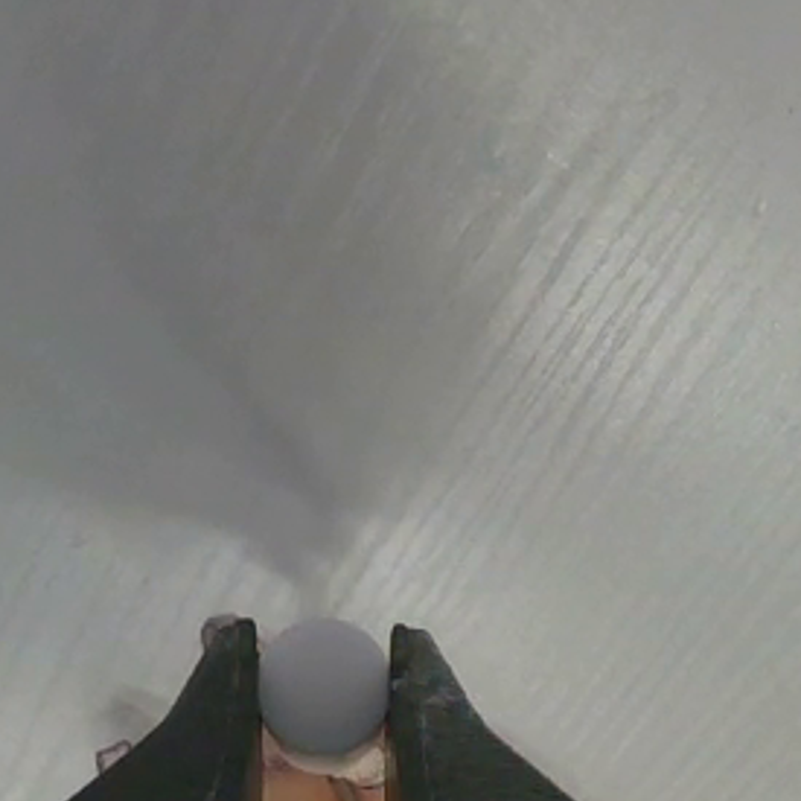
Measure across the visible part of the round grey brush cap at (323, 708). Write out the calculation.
Real size ≈ 1.6 cm
Edge pixels: (323, 618), (323, 758)
Apparent size = 758 − 618 = 140 px
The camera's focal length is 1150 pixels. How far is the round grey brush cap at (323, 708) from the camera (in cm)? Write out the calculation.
Distance from the camera = focal length × real size ÷ apparent size = 1150 × 1.6 ÷ 140 = 13.1 cm
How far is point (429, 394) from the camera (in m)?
0.158
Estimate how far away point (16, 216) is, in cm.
14.3
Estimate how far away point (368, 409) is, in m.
0.158
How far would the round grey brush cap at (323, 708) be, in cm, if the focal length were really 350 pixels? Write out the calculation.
Distance from the camera = focal length × real size ÷ apparent size = 350 × 1.6 ÷ 140 = 4.0 cm
